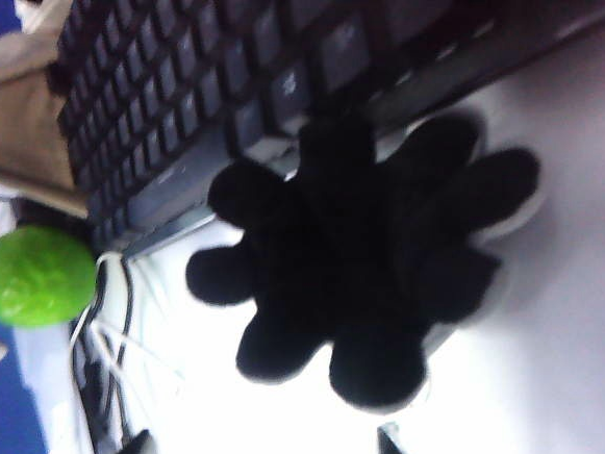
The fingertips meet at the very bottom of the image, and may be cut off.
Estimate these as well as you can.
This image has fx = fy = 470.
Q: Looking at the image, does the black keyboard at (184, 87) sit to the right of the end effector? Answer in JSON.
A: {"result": false}
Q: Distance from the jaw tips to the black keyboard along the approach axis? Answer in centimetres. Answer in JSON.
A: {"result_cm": 12.5}
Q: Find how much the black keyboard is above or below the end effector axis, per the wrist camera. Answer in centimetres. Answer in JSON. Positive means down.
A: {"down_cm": -3.9}
